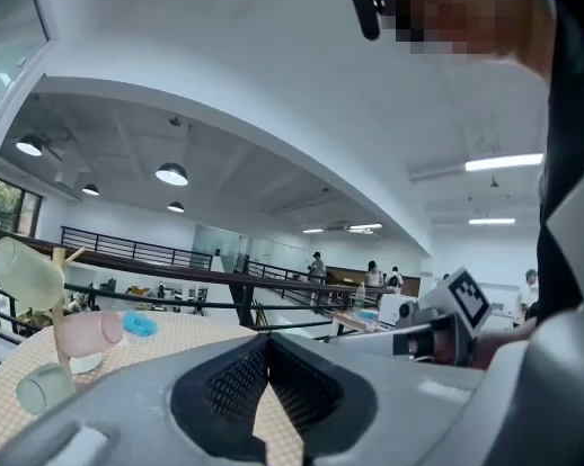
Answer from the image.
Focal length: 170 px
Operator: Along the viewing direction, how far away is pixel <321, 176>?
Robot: around 1.91 meters
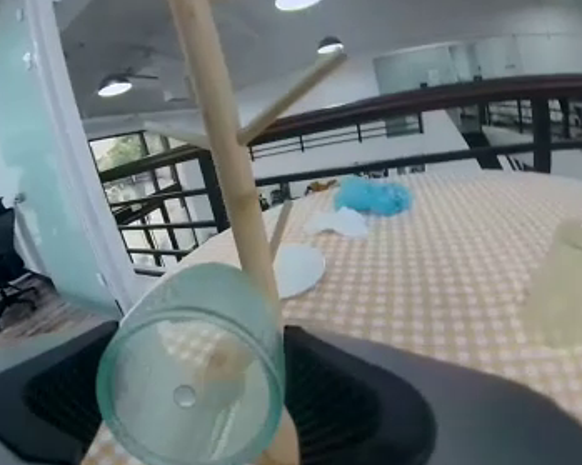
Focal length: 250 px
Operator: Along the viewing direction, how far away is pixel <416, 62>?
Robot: around 5.53 meters
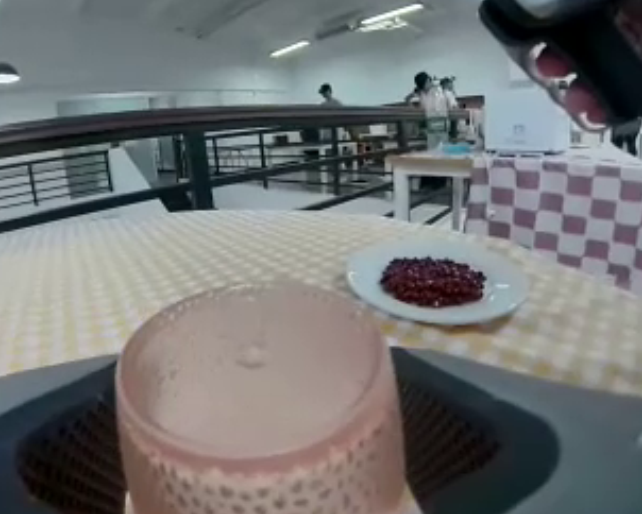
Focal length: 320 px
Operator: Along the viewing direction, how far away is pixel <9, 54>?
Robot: around 3.15 meters
